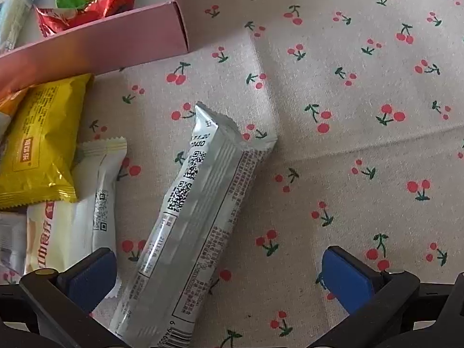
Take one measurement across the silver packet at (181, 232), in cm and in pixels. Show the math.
Actual size: about 3.1 cm
Edge pixels: (156, 221), (223, 250)
Apparent size = sqrt((223 - 156)^2 + (250 - 221)^2) = 73 px
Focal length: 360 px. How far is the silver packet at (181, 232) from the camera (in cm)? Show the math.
Distance = focal length * actual size / apparent size = 360 * 3.1 / 73 = 15.3 cm
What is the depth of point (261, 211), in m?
0.173
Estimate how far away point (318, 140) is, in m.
0.182
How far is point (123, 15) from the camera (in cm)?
17.6
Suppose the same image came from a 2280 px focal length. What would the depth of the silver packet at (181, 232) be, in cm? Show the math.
Distance = focal length * actual size / apparent size = 2280 * 3.1 / 73 = 96.8 cm
